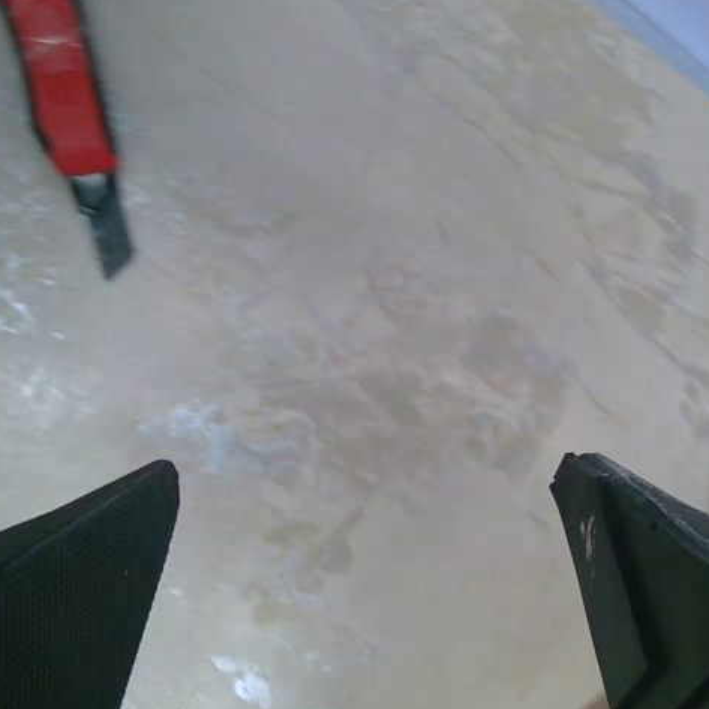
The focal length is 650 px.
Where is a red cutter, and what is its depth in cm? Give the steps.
Location: (68, 99)
Opposite edges: (40, 140), (106, 122)
Apparent span = sqrt((106 - 40)^2 + (140 - 122)^2) = 68 px
Real span: about 2.9 cm
Distance from the camera = focal length * real span / apparent span = 650 * 2.9 / 68 = 27.7 cm
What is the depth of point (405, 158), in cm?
35.7
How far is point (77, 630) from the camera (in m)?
0.10
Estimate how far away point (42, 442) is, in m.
0.29
